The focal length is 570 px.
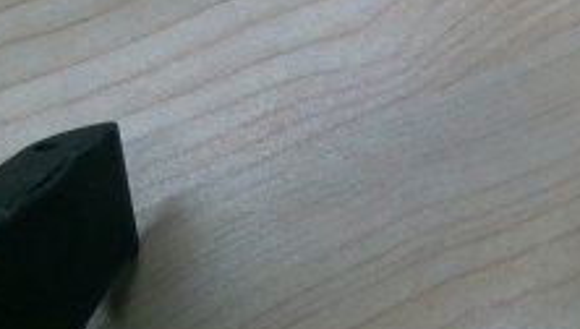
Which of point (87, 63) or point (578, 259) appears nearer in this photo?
point (578, 259)

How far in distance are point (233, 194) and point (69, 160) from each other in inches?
1.30

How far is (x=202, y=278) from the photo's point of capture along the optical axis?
0.324ft

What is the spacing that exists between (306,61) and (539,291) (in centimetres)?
6.0

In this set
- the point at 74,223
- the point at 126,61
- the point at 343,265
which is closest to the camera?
the point at 74,223

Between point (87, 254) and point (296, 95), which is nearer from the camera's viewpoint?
point (87, 254)

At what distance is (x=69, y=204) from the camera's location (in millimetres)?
75

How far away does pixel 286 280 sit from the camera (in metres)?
0.097

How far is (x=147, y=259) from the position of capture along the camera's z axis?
10.1cm

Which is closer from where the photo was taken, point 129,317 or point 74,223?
point 74,223

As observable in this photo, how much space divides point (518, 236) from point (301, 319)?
1.56 inches

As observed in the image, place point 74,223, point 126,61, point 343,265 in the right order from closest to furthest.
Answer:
1. point 74,223
2. point 343,265
3. point 126,61

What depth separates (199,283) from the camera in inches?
3.88

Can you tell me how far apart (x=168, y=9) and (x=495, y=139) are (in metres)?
0.071

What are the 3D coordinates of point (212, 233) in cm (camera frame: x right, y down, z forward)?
(-1.3, 1.2, 10.1)

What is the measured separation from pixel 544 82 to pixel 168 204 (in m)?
0.074

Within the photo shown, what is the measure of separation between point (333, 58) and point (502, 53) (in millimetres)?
34

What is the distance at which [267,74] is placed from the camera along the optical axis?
112 millimetres

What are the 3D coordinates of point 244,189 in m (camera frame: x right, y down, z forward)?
(-0.008, 0.004, 0.104)

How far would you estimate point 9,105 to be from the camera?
0.116 m

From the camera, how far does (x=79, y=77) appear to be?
11.6 cm

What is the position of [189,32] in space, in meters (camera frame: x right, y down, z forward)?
(-0.020, -0.026, 0.117)

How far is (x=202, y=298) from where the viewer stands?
0.097m
